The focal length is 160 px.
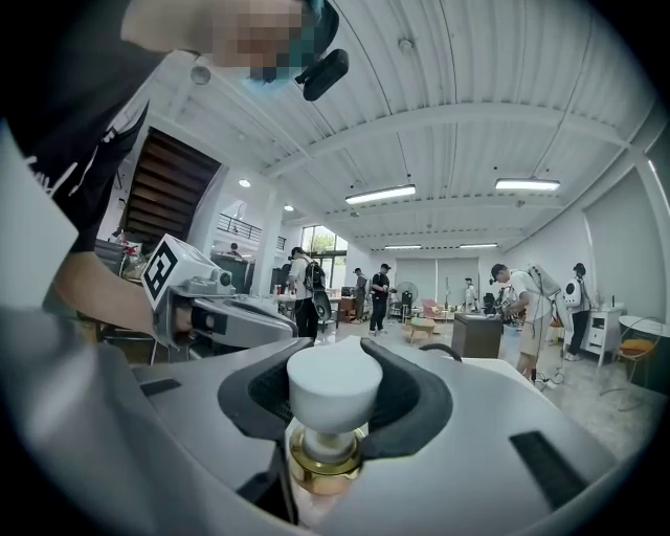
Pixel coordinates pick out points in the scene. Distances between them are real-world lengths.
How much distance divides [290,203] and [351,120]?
1896mm

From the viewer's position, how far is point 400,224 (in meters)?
4.049

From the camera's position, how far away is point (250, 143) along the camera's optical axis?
1796 mm

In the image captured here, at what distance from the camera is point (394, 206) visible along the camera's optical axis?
3.155 metres

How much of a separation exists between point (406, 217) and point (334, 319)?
340.6cm

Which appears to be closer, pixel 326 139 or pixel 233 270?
pixel 326 139

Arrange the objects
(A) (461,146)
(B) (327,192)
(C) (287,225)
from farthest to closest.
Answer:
(C) (287,225), (B) (327,192), (A) (461,146)

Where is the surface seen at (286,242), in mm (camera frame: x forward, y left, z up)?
(5824, 1930, 851)

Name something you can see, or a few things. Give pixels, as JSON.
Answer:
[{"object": "white-capped bottle", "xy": [332, 391]}]

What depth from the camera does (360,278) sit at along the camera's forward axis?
14.665 ft

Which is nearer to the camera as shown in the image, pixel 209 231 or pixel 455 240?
pixel 209 231

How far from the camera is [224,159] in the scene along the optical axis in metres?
1.758

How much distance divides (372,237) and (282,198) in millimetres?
3094

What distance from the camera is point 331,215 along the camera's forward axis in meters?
3.912

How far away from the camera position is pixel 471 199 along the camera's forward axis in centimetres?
234.5

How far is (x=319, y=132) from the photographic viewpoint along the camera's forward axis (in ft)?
5.469

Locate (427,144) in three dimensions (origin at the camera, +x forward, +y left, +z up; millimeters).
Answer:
(1594, -1178, 1558)

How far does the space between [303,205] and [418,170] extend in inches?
89.59
